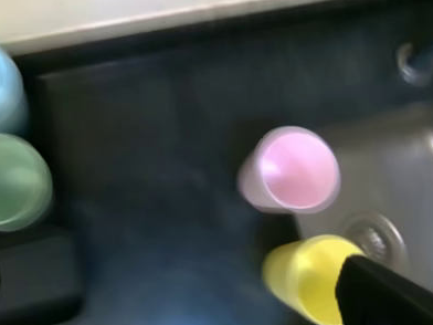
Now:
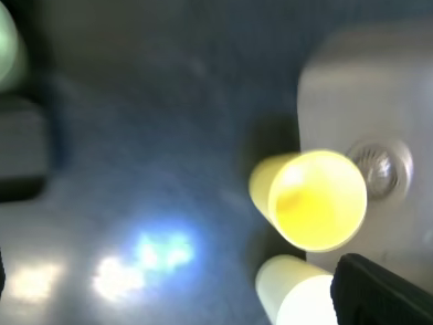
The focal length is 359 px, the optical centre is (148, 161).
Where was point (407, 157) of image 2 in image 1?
[391, 227]
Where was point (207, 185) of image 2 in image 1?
[226, 282]
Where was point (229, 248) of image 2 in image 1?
out of view
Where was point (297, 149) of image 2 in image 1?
[298, 238]
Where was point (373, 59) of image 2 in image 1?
[341, 150]
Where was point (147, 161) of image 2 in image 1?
[169, 268]
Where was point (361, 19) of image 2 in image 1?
[322, 121]
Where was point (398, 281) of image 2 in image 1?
on the gripper
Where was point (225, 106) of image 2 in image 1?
[228, 208]
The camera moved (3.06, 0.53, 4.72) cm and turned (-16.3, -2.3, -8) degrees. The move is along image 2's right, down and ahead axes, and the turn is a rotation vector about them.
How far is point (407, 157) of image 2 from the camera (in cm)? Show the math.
Match in image 1: (391, 227)
Lens distortion: small
Corrected for the turn = (391, 227) rotated by (16.3, 2.3, 8) degrees = (402, 159)
Disparity in x = 402 - 407 = -5 px, too small to triangulate
Estimated depth ~ 38.4 cm
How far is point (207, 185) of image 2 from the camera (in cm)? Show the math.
Match in image 1: (226, 282)
Lens distortion: small
Corrected for the turn = (226, 282) rotated by (16.3, 2.3, 8) degrees = (227, 186)
Disparity in x = 227 - 207 = 20 px
Pixels from centre = 227 - 148 = 79 px
Depth = (focal length * move right - pixels from centre * move ahead) / disparity = (359 * 3.06 - 79 * 4.72) / 20 = (1098.54 - 372.88) / 20 = 725.66 / 20 = 36.3 cm
